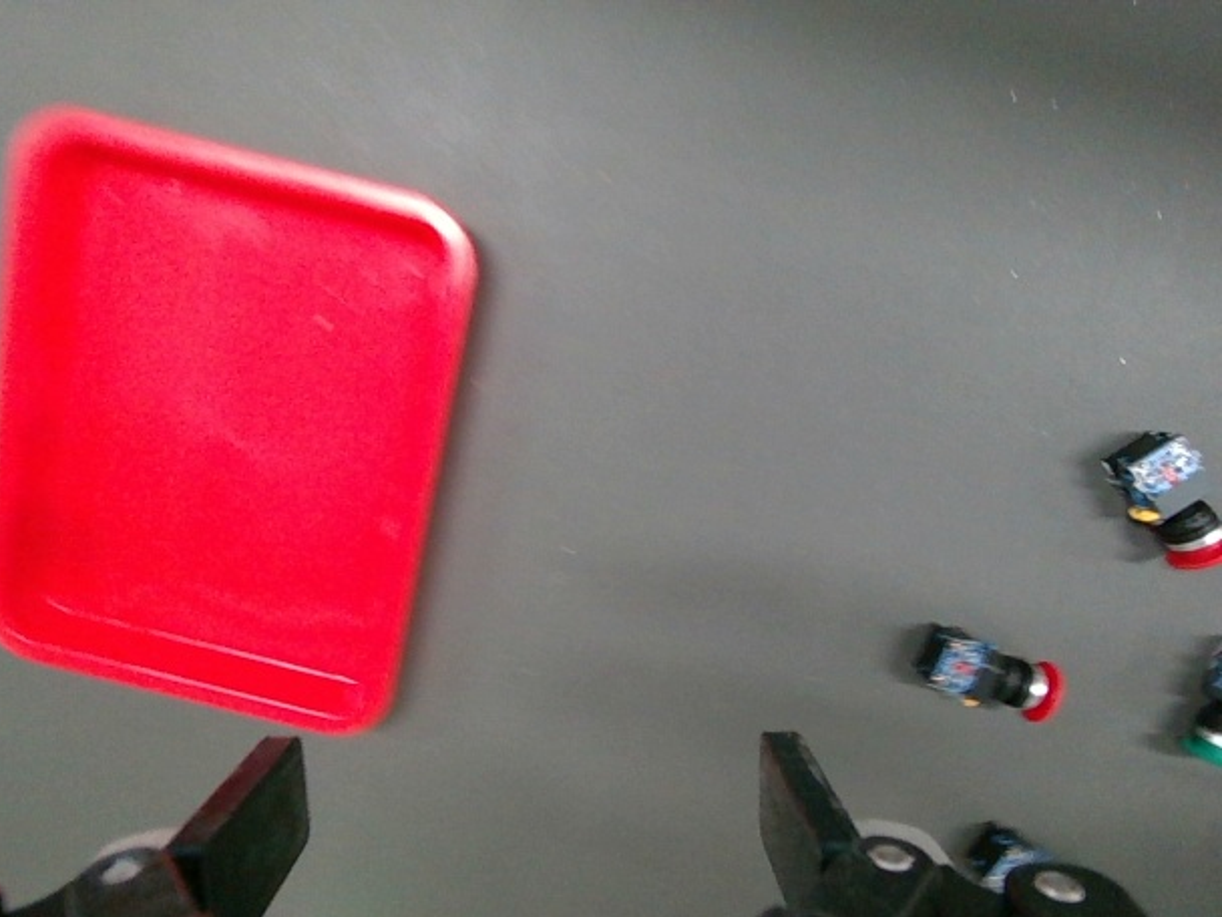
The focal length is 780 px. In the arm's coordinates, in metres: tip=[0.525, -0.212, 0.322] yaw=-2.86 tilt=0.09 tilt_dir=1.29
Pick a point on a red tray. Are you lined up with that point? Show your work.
Red tray: at (232, 326)
Spot straight below the gripper: (593, 507)
Error right in the picture ≈ -0.217 m
Error up in the picture ≈ 0.114 m
Picture right, in the arm's axes = (cos(yaw), sin(yaw)) = (cos(-2.86), sin(-2.86)) = (-0.961, -0.278)
Picture up, in the arm's axes = (-sin(yaw), cos(yaw)) = (0.278, -0.961)
Move = error right × picture right + error up × picture up = -0.217 × (-0.961, -0.278) + 0.114 × (0.278, -0.961) = (0.240, -0.049) m
New position = tip + move = (0.525, -0.212) + (0.240, -0.049) = (0.765, -0.261) m
Length of the move = √(0.240² + (-0.049)²) = 0.245 m
Lined up (within 0.02 m)? 0.245 ≥ 0.02, so no
